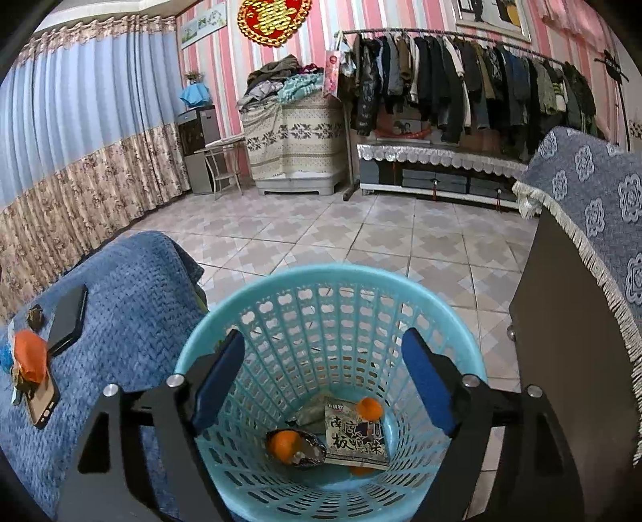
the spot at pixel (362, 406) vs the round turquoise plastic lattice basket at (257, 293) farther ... the spot at pixel (362, 406)
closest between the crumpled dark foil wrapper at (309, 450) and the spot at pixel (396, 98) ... the crumpled dark foil wrapper at (309, 450)
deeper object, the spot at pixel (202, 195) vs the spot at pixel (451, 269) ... the spot at pixel (202, 195)
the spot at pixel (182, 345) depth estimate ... 0.236 m
